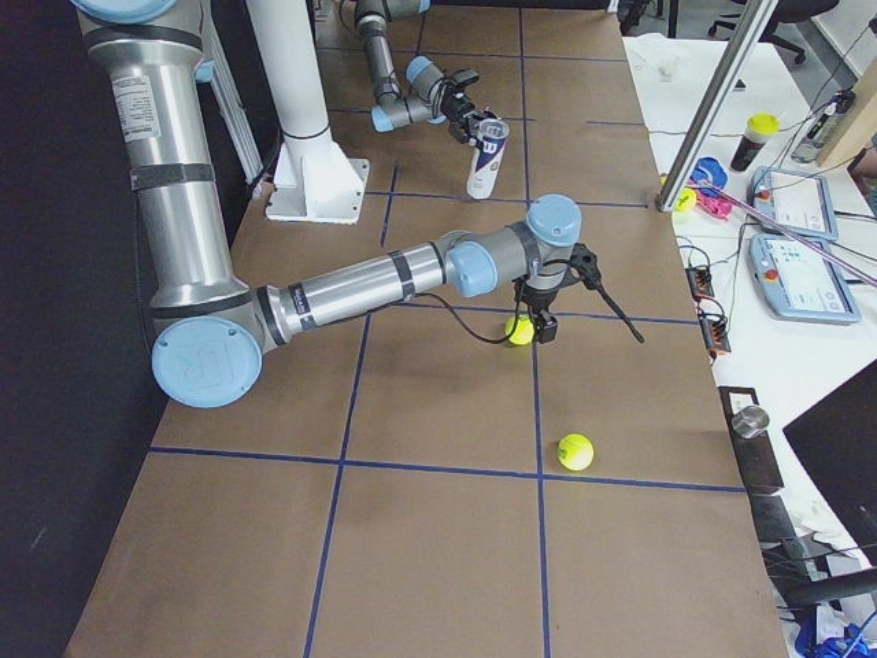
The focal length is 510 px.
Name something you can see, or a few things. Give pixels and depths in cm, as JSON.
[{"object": "black computer monitor", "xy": [836, 442], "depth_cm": 88.6}, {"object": "metal cup", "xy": [747, 422], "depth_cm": 107.9}, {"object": "dark bottle yellow lid", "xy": [761, 125], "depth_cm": 156.0}, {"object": "spare tennis balls on desk", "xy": [685, 202], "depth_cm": 155.1}, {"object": "blue cloth", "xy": [709, 174], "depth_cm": 167.2}, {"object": "aluminium frame post", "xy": [751, 25], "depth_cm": 102.4}]
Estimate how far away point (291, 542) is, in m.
0.935
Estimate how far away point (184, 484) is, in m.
0.998
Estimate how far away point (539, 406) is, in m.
1.093
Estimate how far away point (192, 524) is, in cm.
95.3
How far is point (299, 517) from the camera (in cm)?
95.9
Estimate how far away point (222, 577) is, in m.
0.904
